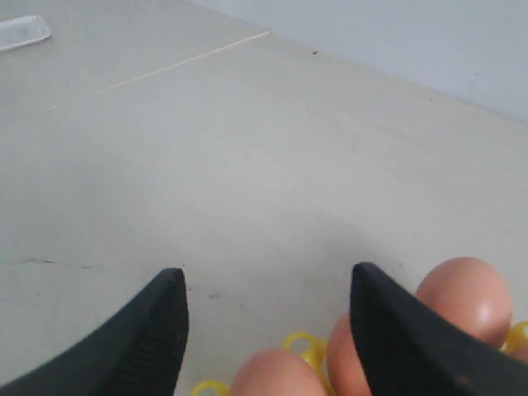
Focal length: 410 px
### Would the gripper still be short of the brown egg at pixel (464, 289) after advancing 1 in in the direction it points? Return JSON.
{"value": true}

### what's the side-to-side gap from the fingers to the brown egg at pixel (464, 289)
(Unit: inches) Return JSON. Count left as positive.
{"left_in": -3.6}

